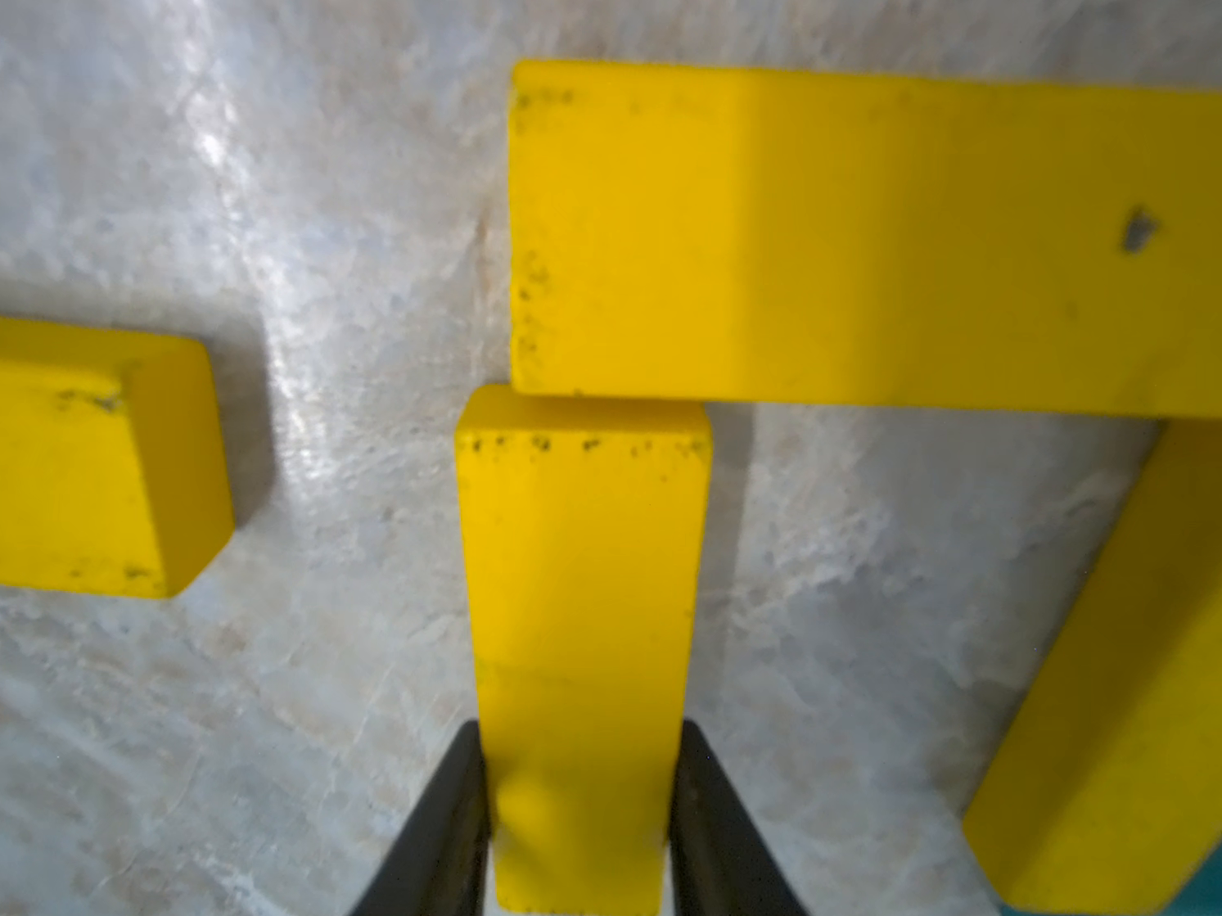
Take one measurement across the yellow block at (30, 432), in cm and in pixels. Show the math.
Physical span: about 3.1 cm
Endpoints: (14, 585), (43, 322)
Span in pixels = sqrt((43 - 14)^2 + (585 - 322)^2) = 265 px
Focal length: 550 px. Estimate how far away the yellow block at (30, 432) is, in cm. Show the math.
Distance from the camera = focal length * physical span / span in pixels = 550 * 3.1 / 265 = 6.4 cm
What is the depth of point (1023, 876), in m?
0.097
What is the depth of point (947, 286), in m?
0.057
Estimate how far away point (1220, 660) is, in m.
0.076
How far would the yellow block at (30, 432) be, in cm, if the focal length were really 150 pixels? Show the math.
Distance from the camera = focal length * physical span / span in pixels = 150 * 3.1 / 265 = 1.8 cm
